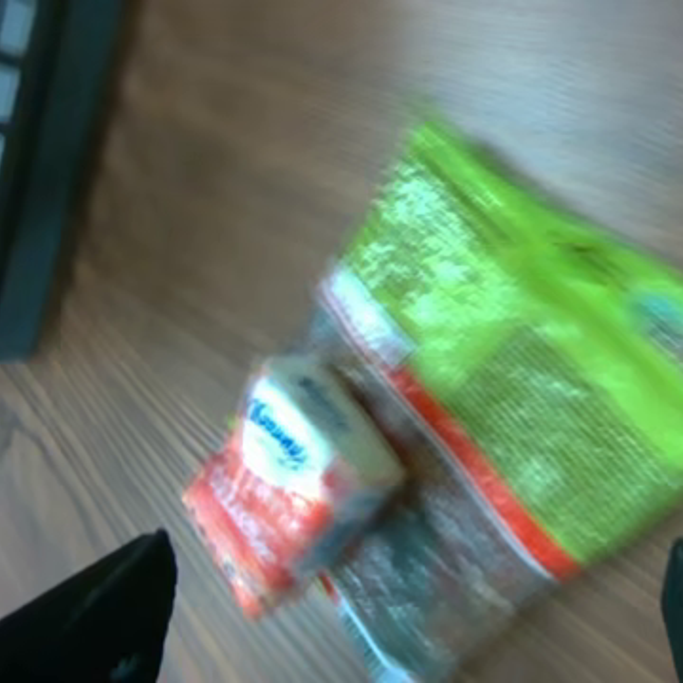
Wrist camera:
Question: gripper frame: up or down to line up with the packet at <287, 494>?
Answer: Down

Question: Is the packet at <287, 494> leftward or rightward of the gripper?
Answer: Left

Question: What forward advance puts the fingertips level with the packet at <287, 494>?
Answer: ~0.078 metres

